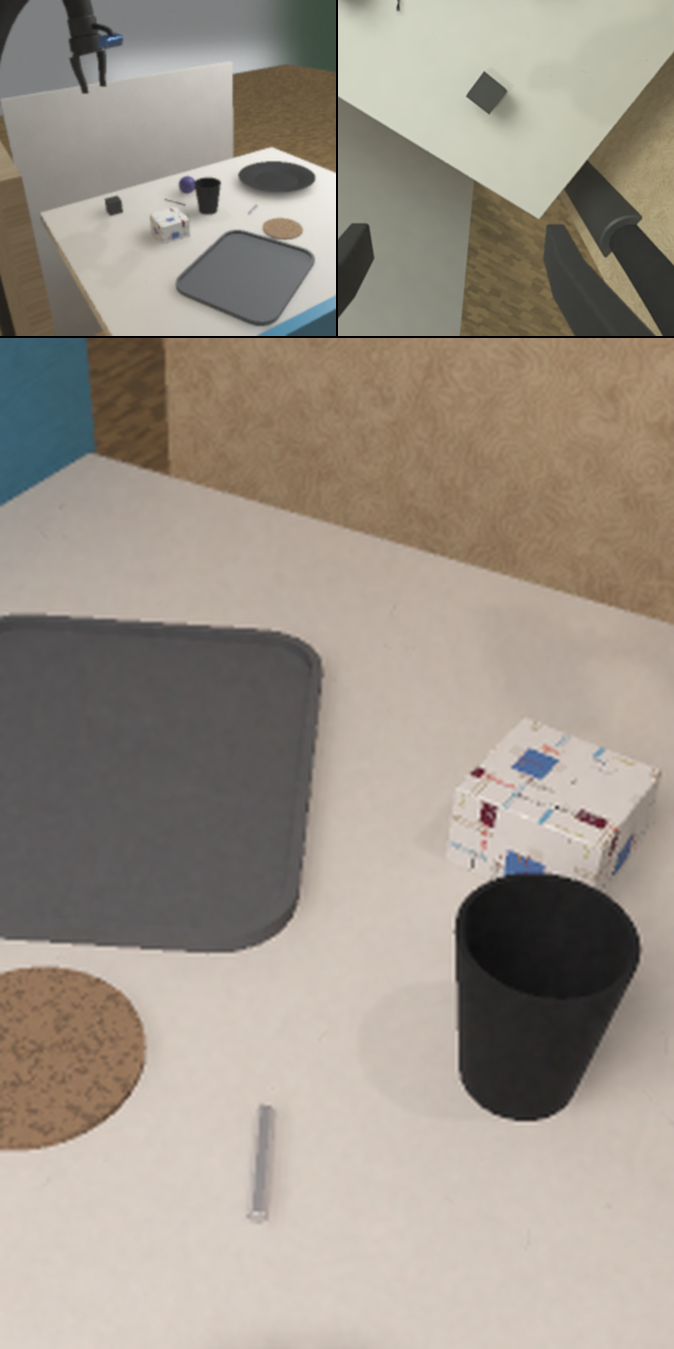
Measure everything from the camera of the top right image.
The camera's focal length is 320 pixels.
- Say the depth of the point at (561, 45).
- 41.5 centimeters
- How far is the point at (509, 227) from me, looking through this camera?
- 133.3 centimeters
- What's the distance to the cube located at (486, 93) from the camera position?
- 39.3 centimeters
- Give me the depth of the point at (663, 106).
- 60.0 centimeters
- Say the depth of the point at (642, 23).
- 41.3 centimeters
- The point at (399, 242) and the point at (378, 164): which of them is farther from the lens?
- the point at (378, 164)
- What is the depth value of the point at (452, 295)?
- 61.4 centimeters
